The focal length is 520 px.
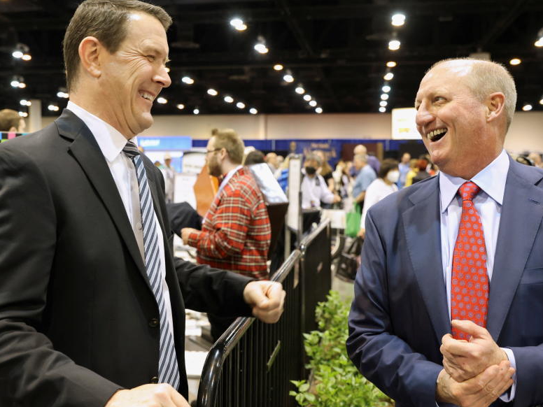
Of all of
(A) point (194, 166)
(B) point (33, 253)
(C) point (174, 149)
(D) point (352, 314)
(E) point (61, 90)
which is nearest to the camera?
(B) point (33, 253)

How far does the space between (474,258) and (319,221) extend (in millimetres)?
6241

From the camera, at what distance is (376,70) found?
1713 centimetres

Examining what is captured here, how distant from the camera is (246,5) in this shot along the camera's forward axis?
35.4ft

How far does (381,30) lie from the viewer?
35.1 ft

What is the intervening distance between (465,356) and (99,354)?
91 centimetres

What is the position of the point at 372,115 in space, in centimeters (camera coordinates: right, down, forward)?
(536, -469, 2746)

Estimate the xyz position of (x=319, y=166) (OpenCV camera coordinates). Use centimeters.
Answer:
(98, -76, 1054)

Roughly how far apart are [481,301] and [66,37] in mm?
1400

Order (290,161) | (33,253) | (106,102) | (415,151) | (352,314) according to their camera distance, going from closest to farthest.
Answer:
(33,253)
(106,102)
(352,314)
(290,161)
(415,151)

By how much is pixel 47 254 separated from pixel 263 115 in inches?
1093

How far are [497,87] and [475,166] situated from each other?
26 centimetres

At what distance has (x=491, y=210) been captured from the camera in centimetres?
161

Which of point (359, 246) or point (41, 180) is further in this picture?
point (359, 246)

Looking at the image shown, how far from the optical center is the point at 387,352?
1.56 meters

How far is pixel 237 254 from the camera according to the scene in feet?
12.5

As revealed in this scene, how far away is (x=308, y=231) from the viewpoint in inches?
286

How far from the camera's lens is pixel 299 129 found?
28.3 m

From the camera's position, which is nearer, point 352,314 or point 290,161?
point 352,314

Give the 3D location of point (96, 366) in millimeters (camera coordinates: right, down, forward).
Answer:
(-423, 395, 1272)

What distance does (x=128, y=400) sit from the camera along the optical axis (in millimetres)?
1031

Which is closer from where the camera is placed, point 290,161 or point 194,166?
point 290,161

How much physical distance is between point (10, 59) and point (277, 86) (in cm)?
1023
